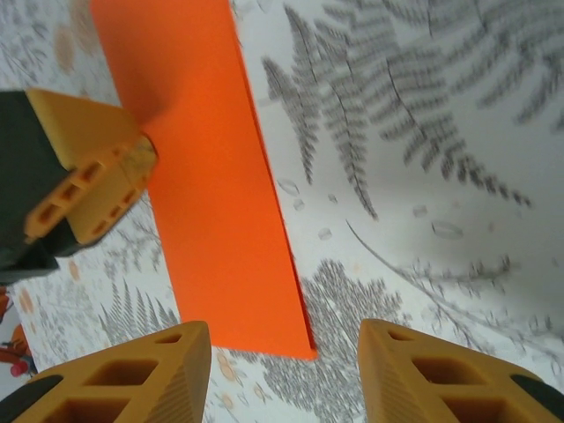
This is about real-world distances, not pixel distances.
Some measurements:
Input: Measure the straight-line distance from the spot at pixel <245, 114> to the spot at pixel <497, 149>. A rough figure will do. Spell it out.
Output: Nine centimetres.
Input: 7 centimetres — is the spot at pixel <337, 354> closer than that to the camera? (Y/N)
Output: N.
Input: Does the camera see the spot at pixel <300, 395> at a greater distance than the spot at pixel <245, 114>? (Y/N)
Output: Y.
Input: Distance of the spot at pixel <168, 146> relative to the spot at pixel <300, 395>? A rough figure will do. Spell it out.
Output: Fourteen centimetres.
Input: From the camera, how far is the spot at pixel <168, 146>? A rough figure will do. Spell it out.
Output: Eighteen centimetres.
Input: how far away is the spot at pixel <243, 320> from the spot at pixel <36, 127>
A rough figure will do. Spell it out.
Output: Twelve centimetres.
